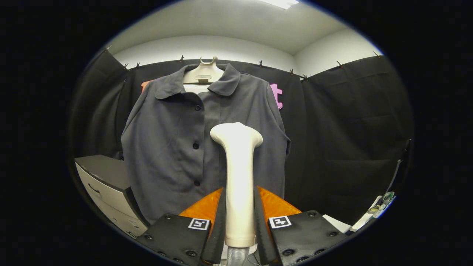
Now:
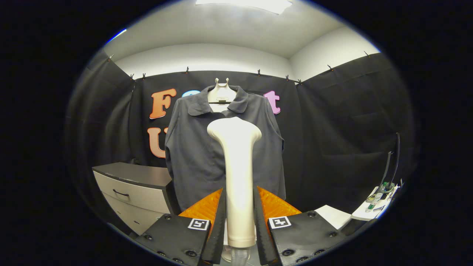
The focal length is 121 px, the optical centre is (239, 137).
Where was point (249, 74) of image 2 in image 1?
[249, 64]
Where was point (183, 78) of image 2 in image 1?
[176, 67]
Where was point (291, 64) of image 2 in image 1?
[296, 60]
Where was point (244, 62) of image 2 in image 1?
[245, 54]
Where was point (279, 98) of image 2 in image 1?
[282, 92]
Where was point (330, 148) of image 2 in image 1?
[336, 152]
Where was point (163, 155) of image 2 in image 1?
hidden
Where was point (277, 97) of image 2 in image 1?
[279, 91]
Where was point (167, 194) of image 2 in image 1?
[130, 200]
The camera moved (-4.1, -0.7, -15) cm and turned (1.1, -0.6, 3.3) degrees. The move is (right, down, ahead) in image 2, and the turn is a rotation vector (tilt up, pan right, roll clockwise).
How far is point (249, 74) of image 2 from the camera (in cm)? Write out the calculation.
Match in image 1: (249, 64)
Lens distortion: too large to triangulate
Depth ≈ 110.9 cm
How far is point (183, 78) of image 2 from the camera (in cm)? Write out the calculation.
Match in image 1: (176, 67)
Lens distortion: too large to triangulate
Depth ≈ 99.6 cm
